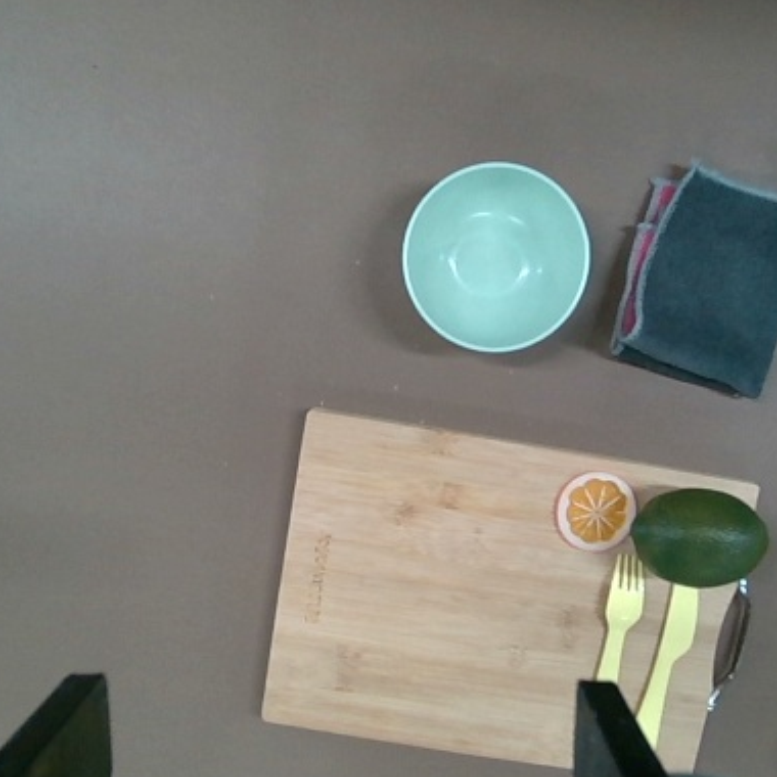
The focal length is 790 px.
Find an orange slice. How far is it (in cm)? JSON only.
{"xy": [593, 508], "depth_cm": 56.3}
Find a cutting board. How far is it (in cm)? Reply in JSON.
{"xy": [440, 622], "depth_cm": 57.9}
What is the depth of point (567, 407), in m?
0.573
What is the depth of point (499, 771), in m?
0.607
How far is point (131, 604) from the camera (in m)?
0.593
